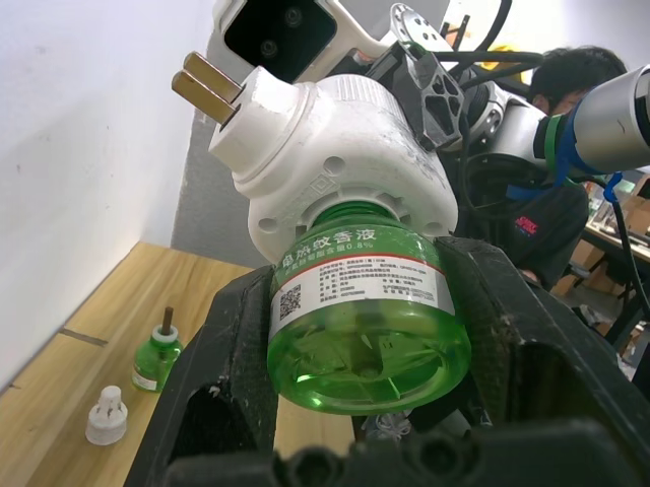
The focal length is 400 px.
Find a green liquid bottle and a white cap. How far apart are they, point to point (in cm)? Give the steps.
Green liquid bottle: at (366, 304), depth ≈ 7.1 cm
White cap: at (107, 416), depth ≈ 27.3 cm
Gap across the image ≈ 19.5 cm
Depth gap = 27.3 - 7.1 = 20.2 cm
Total distance = √(gap across the image² + depth gap²) = √(19.5² + 20.2²) = 28.1 cm
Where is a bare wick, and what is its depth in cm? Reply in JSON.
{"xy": [168, 321], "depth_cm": 33.2}
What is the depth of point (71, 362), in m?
0.330
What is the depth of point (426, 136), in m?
0.108
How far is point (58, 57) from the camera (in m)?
0.256
